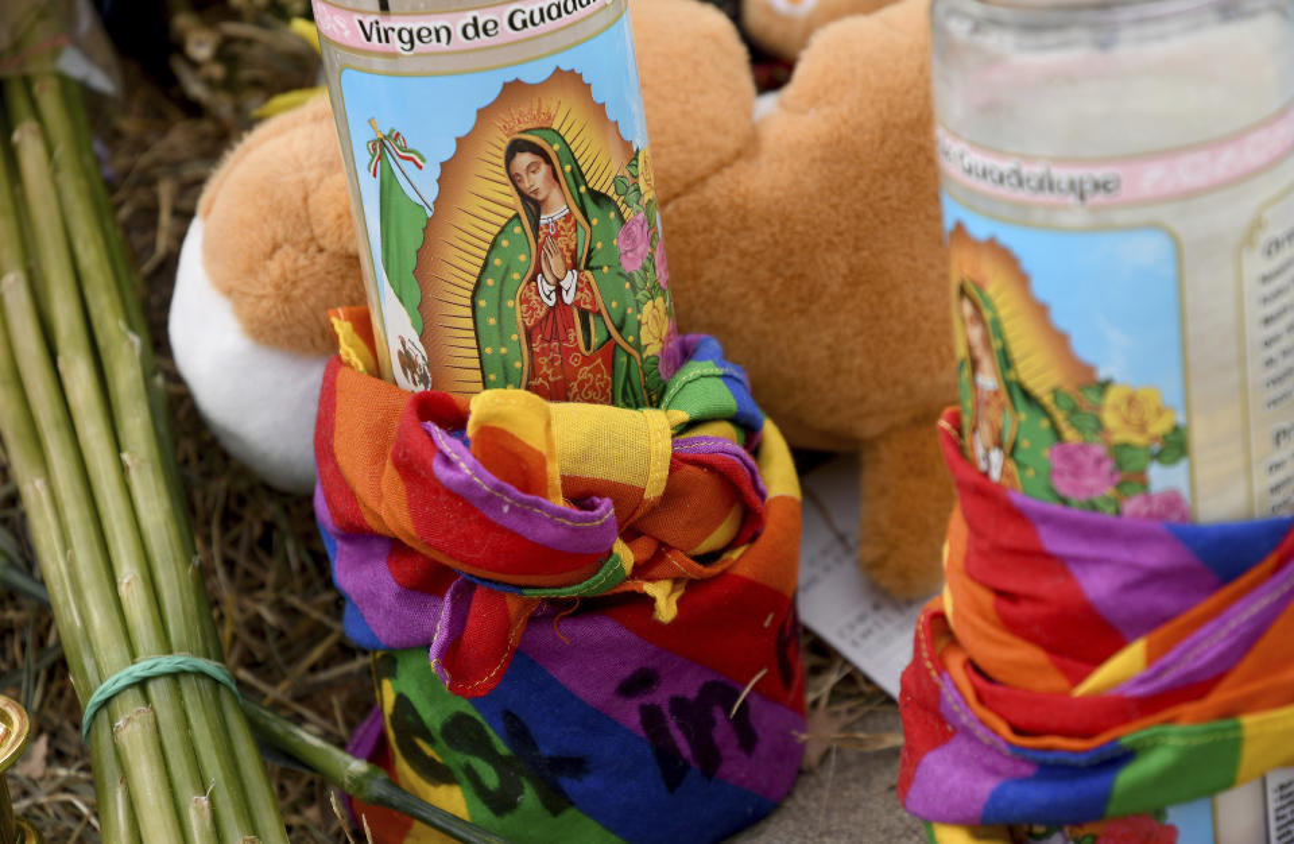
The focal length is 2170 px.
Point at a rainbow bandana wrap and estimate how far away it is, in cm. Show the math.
Position in the image: (570, 604)
Opposite edges: (324, 394), (789, 786)
Size in pixels = sqrt((789 - 324)**2 + (786 - 394)**2) = 608 px
Real size ~ 12.4 cm
Depth = focal length * real size / size in pixels = 2170 * 12.4 / 608 = 44.3 cm
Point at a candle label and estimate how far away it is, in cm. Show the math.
Position in the image: (1073, 363)
Opposite edges: (946, 196), (1138, 514)
Size in pixels = sqrt((1138 - 946)**2 + (514 - 196)**2) = 371 px
Real size ~ 6.2 cm
Depth = focal length * real size / size in pixels = 2170 * 6.2 / 371 = 36.3 cm
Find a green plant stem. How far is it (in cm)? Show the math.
Position in the image: (124, 287)
Opposite edges: (64, 77), (189, 542)
Size in pixels = sqrt((189 - 64)**2 + (542 - 77)**2) = 482 px
Real size ~ 12.0 cm
Depth = focal length * real size / size in pixels = 2170 * 12.0 / 482 = 54.0 cm
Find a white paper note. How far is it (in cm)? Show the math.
Position in the image: (847, 585)
Opposite edges: (814, 469), (892, 696)
Size in pixels = sqrt((892 - 814)**2 + (696 - 469)**2) = 240 px
Real size ~ 6.0 cm
Depth = focal length * real size / size in pixels = 2170 * 6.0 / 240 = 54.2 cm
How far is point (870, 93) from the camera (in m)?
0.486
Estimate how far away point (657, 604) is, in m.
0.431
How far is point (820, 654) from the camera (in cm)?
54.0
